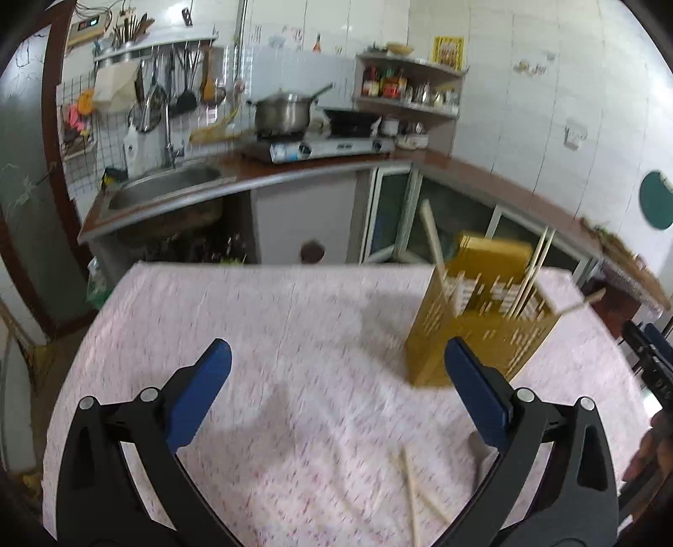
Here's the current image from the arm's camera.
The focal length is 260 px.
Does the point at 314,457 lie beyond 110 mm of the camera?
Yes.
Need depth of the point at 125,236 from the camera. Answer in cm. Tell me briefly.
The point at 125,236 has a depth from the camera of 65.0 cm.
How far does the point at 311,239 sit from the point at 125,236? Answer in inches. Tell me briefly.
distance from the point at 125,236 to the point at 311,239 is roughly 31.7 in
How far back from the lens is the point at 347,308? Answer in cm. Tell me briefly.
In this image, the depth of the point at 347,308 is roughly 37.6 cm.
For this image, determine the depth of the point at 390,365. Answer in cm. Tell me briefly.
Measured from the camera, the point at 390,365 is 30.3 cm away.
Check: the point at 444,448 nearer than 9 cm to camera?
No.
